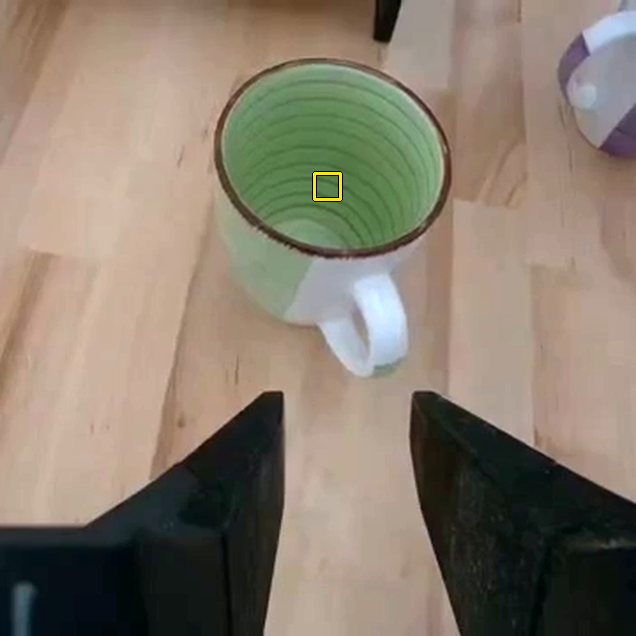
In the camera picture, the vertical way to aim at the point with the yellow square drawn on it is up.
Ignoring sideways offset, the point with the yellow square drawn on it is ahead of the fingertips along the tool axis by 0.18 metres.
